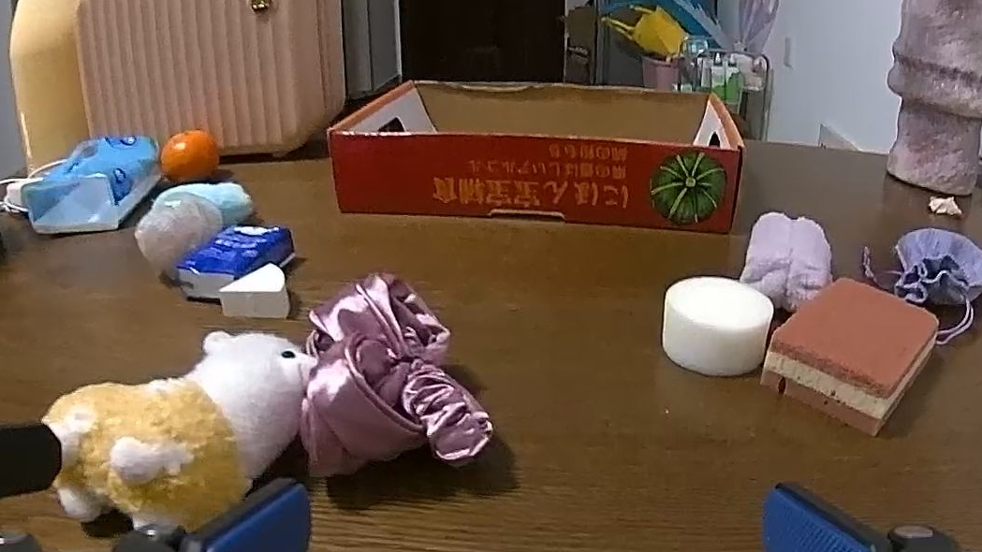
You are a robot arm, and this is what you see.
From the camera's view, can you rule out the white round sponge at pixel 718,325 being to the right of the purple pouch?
yes
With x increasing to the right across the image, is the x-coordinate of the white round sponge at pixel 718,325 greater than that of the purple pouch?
no
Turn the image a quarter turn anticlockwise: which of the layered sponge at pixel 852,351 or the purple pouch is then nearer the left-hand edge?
the purple pouch
